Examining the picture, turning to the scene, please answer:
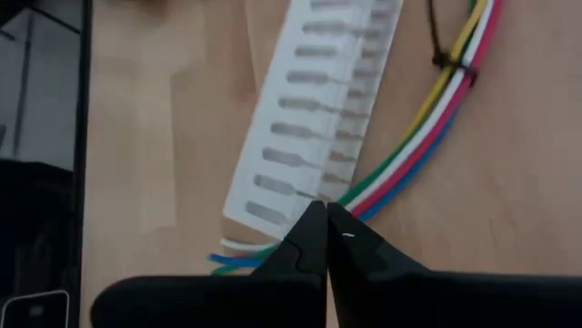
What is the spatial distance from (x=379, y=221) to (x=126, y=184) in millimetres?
222

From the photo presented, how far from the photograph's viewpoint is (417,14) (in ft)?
0.62

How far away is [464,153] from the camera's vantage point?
16.2 centimetres

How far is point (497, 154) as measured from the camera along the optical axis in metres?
0.15

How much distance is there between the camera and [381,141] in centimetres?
18.2

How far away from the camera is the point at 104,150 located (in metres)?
0.29

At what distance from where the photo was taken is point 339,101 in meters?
0.15

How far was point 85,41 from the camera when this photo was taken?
1.139 ft

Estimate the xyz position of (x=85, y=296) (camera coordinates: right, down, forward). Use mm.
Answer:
(-181, 115, 257)

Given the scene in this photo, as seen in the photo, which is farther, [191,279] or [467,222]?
[467,222]

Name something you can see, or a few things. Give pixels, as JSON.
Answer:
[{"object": "thin dark tie", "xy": [439, 61]}]

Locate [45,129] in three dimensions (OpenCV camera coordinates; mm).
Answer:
(-296, -43, 352)

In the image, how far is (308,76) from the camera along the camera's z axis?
0.16 meters

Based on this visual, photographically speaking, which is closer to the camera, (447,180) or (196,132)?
(447,180)

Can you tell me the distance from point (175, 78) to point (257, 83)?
0.295 feet

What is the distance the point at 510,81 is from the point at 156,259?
268 millimetres

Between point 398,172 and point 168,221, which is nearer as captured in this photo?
point 398,172

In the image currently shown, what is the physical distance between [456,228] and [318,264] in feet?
0.41
